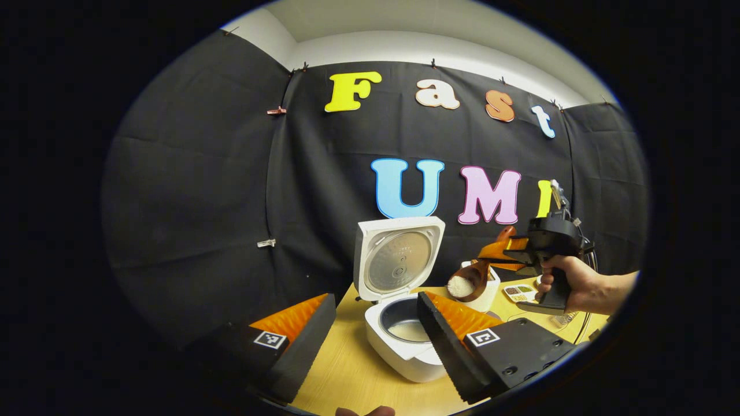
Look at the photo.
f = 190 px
farther of point <380, 159> and point <233, 164>:
point <380, 159>
more distant: point <299, 263> or point <362, 245>:
point <299, 263>
farther from camera (point <289, 196> vs point <245, 215>):
point <289, 196>
point <255, 108> depth (from camera):
60.6cm
distance point <362, 245> to point <255, 108>:
84.2cm
spatial distance point <289, 196> to point <245, 215>:
24.0cm
